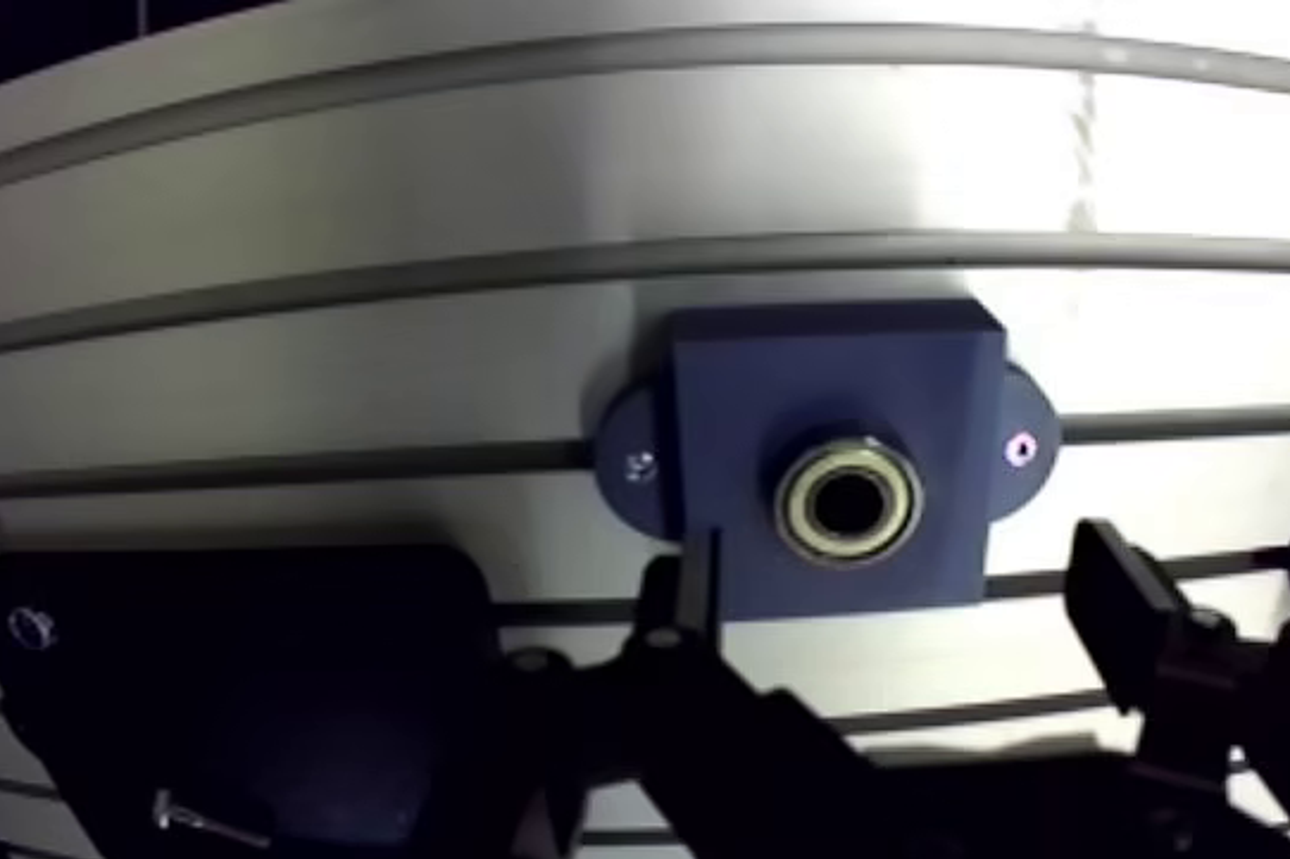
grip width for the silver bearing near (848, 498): 3.3 cm.
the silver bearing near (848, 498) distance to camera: 20.9 cm.
